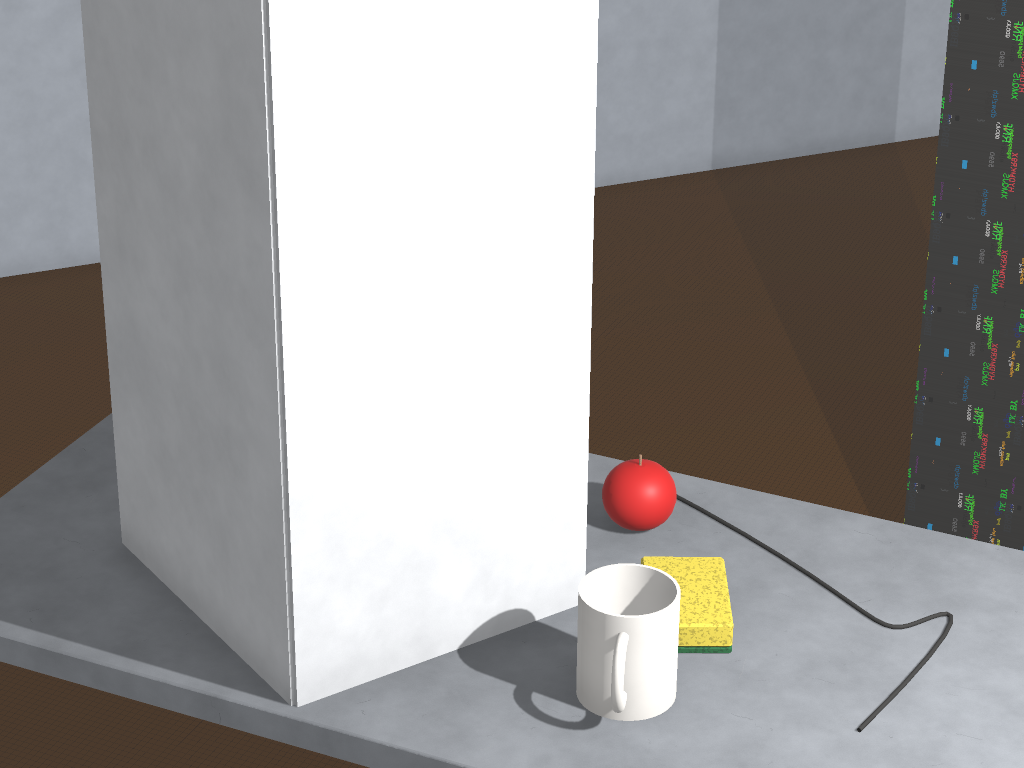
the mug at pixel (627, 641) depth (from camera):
1.98 m
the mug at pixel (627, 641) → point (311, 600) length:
0.26 m
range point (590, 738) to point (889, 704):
0.25 m
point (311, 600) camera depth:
2.00 m
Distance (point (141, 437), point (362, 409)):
0.30 m
